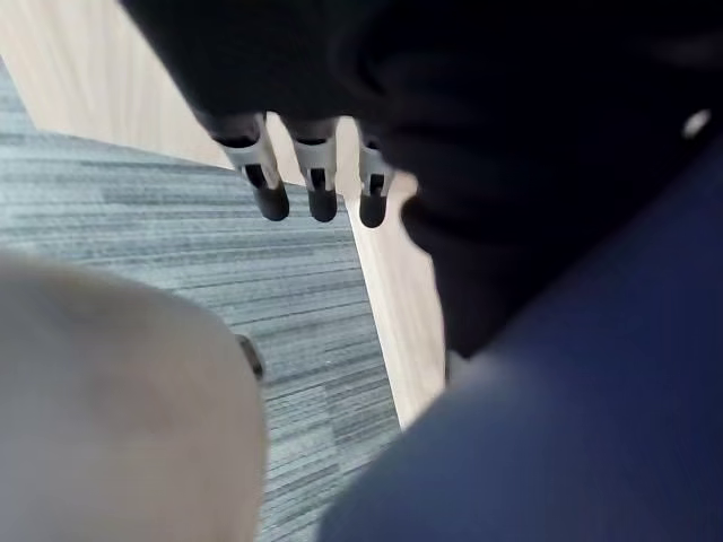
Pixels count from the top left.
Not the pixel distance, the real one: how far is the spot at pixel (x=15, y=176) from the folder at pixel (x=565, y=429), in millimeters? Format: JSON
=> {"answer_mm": 596}
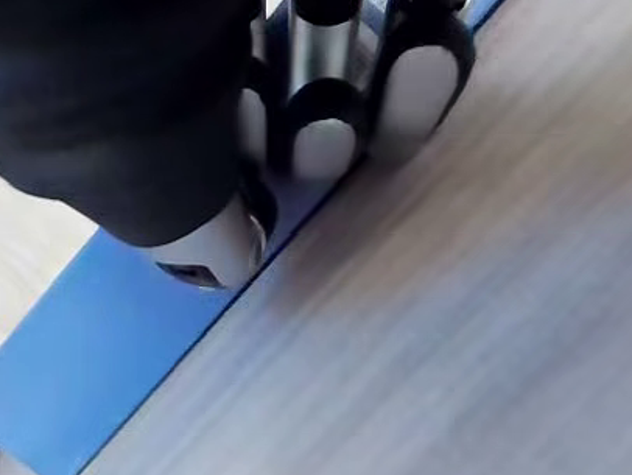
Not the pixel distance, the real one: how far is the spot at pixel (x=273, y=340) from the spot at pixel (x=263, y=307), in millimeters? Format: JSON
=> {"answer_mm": 15}
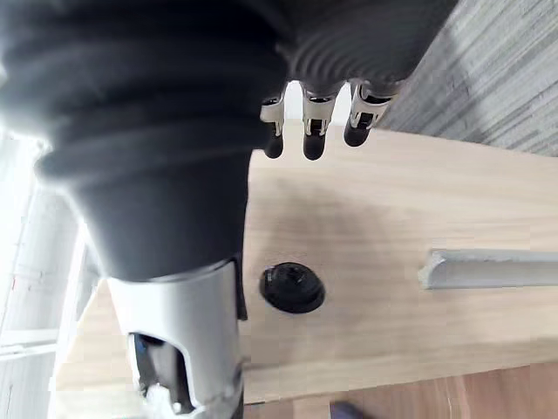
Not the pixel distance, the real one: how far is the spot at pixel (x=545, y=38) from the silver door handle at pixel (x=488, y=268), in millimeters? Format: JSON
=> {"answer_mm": 937}
